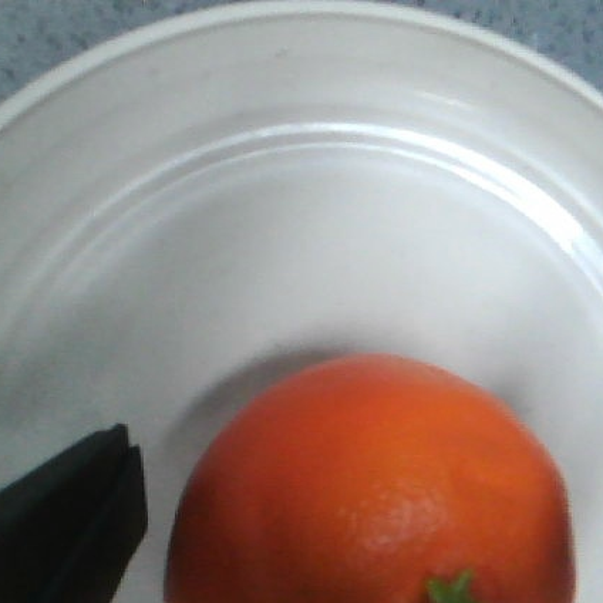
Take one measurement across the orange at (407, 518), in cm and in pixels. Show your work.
Physical size ≈ 6.3 cm
Opposite edges: (175, 518), (568, 518)
Size in pixels = 568 - 175 = 393 px
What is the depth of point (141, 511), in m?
0.10
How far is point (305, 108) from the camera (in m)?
0.15
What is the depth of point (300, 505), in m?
0.10
